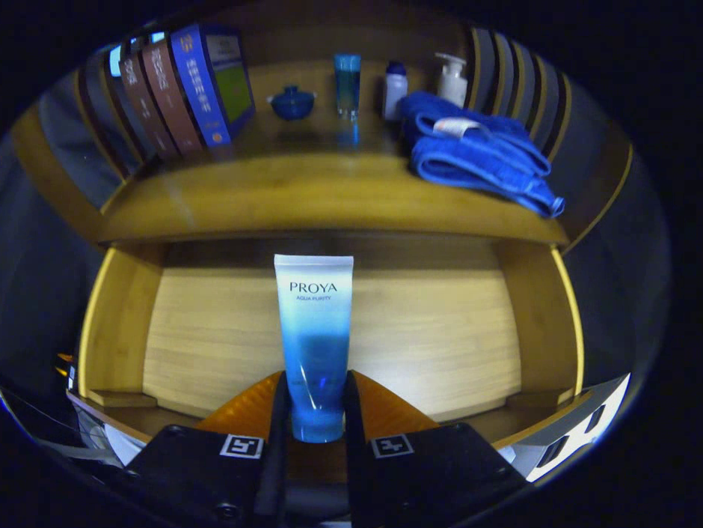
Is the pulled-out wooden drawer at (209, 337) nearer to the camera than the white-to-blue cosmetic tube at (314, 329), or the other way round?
the white-to-blue cosmetic tube
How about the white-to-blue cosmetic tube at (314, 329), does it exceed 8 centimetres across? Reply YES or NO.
NO
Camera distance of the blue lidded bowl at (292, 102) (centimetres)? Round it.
26 centimetres
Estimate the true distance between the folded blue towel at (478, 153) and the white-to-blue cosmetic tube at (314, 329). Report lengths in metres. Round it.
0.22 metres
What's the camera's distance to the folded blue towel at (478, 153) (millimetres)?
160 millimetres
